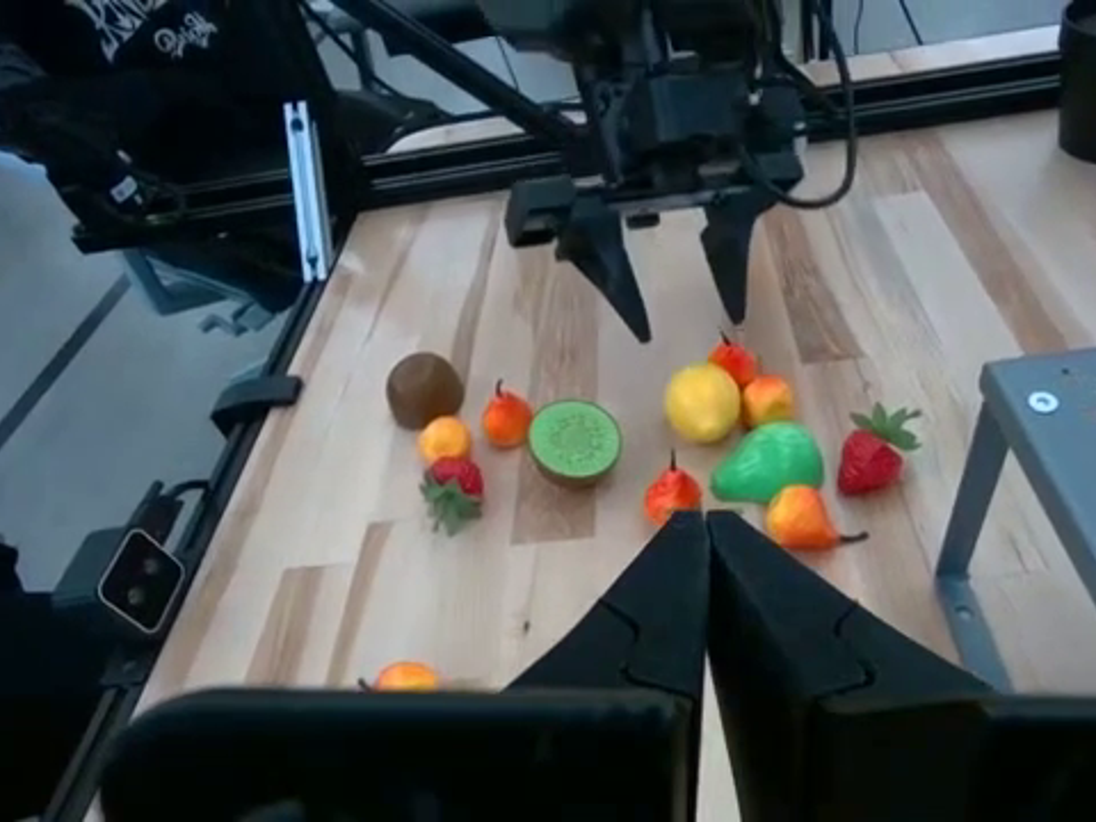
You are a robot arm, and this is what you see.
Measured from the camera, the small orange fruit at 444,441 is 431 mm away.
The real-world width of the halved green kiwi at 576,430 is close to 50 mm.
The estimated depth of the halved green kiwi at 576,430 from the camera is 411 mm.
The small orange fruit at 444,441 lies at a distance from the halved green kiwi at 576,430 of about 81 mm.
